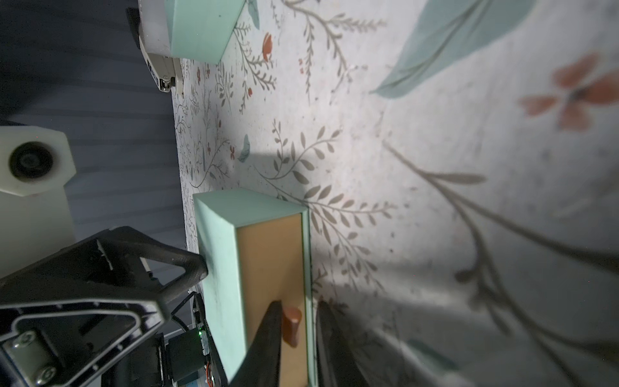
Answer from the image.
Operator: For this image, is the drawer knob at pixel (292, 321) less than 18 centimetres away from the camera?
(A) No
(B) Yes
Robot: (B) Yes
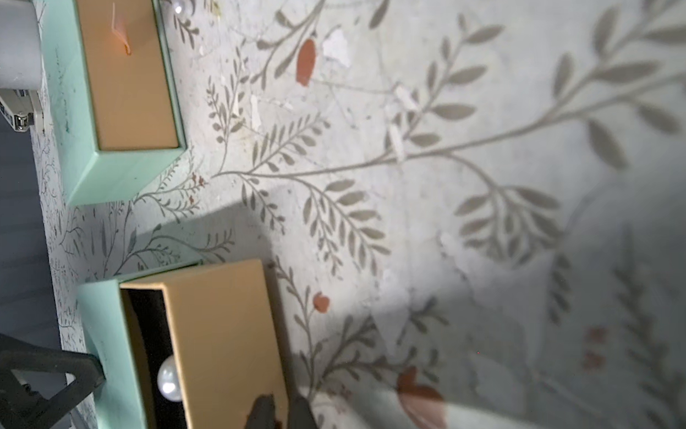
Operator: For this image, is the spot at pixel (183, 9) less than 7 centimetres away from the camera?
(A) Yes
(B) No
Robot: (B) No
